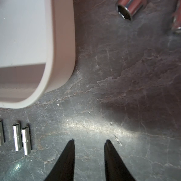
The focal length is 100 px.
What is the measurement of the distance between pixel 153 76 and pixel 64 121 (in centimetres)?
13.2

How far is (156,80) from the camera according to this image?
0.113m

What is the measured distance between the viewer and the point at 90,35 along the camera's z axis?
128 mm

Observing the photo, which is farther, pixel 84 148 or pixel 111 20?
pixel 84 148

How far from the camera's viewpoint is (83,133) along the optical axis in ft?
0.492

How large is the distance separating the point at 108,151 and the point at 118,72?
0.265 ft

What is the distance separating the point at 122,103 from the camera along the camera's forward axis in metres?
0.127

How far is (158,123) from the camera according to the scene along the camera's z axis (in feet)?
0.386

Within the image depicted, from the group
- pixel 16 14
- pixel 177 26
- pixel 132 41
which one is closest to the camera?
pixel 177 26

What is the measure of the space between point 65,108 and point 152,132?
0.384 ft

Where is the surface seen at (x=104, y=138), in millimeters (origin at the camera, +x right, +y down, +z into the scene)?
(19, 62, 140)

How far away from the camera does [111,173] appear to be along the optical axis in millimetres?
69

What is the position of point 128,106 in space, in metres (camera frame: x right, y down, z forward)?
(0.046, 0.018, 0.125)

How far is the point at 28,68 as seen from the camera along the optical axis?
6.42 inches

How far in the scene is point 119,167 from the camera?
0.211ft

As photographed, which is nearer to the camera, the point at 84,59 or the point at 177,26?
the point at 177,26

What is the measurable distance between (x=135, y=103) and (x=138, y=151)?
58mm
